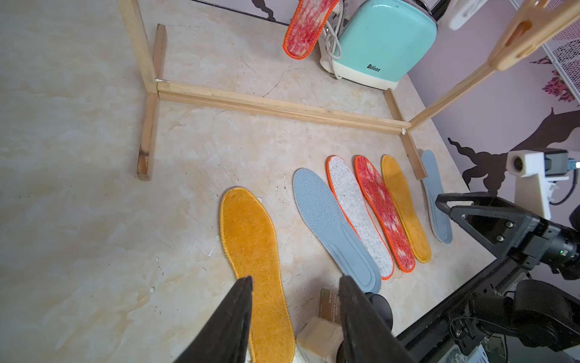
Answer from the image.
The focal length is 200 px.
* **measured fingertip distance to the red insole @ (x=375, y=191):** 39.9 centimetres
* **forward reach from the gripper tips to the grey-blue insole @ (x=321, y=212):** 24.0 centimetres
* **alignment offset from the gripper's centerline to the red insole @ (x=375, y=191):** Right: 18.4 centimetres, then down: 14.6 centimetres
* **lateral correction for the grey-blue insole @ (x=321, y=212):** Right
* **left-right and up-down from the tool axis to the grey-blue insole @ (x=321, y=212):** Right: 5.3 centimetres, then down: 13.9 centimetres
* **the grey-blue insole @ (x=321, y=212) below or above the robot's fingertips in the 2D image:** Above
